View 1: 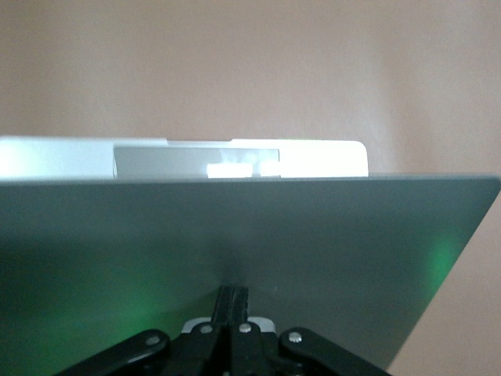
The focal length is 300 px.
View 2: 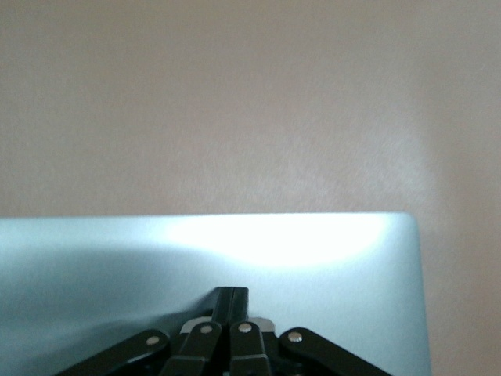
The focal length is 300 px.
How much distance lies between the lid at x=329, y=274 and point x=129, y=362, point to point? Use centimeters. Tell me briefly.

Around 12.1 centimeters.

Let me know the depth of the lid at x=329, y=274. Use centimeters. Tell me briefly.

Maybe 18.2 centimeters.

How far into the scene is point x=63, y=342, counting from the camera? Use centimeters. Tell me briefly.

About 14.4 centimeters from the camera.

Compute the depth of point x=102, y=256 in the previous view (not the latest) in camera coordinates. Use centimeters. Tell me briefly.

14.1 centimeters, roughly.

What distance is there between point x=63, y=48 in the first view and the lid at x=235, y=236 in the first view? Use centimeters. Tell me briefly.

Around 22.5 centimeters, point to point.

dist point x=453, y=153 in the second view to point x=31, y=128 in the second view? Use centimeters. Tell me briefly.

They're about 27.3 centimeters apart.

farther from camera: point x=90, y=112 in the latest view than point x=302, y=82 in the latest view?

no

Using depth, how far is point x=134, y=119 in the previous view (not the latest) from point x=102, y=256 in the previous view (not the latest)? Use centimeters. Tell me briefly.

They're about 14.5 centimeters apart.

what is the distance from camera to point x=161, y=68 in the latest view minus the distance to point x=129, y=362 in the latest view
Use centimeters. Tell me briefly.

About 8.2 centimeters further away.

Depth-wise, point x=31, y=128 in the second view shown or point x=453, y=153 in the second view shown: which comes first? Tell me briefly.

It's point x=31, y=128 in the second view shown.

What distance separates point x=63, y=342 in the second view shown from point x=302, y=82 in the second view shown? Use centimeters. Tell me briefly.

Around 19.8 centimeters, point to point.

